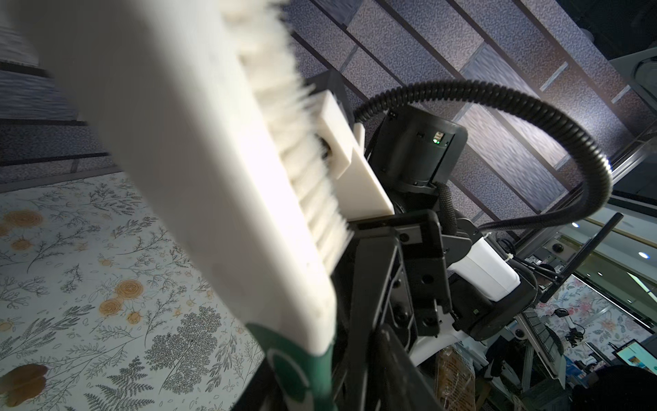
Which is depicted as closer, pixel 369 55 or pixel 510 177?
pixel 369 55

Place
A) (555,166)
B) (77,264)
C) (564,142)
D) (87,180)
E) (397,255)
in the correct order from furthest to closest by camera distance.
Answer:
(555,166) → (87,180) → (77,264) → (397,255) → (564,142)

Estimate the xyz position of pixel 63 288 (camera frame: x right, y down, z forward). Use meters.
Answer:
(-0.428, 0.126, 0.367)

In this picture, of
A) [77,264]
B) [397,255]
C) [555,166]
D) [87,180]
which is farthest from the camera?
[555,166]

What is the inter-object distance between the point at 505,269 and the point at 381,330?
0.944ft

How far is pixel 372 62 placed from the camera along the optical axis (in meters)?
0.592

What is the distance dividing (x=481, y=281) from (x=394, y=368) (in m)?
0.291

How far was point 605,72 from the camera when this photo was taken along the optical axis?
535 millimetres

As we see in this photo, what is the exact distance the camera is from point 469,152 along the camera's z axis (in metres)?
0.622

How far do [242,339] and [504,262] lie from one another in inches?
19.76

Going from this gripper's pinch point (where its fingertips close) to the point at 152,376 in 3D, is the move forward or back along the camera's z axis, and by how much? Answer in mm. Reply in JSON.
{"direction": "forward", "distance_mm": 265}

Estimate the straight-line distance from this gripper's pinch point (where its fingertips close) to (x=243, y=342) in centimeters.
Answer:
49.5

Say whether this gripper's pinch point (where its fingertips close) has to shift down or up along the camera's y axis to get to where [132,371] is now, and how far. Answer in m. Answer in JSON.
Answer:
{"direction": "down", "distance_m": 0.187}

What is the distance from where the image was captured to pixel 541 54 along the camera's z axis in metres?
0.540

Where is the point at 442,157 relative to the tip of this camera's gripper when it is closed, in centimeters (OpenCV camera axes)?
(8.5, -8.4, 8.2)

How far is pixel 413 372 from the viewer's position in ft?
0.229

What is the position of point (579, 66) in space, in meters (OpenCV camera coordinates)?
(0.579, -0.302, 0.537)

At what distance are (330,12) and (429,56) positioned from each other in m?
0.266

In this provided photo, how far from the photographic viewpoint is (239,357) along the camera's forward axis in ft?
1.530

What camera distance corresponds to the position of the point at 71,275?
384 mm

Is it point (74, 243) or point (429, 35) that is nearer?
point (74, 243)

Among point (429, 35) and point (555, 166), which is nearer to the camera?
point (429, 35)

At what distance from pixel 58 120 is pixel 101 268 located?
0.292 m

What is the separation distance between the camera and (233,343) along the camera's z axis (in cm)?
47.8

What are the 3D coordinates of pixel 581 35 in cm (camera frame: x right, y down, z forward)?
(56.6, -35.8, 52.2)

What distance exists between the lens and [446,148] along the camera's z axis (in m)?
0.175

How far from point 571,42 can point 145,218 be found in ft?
3.500
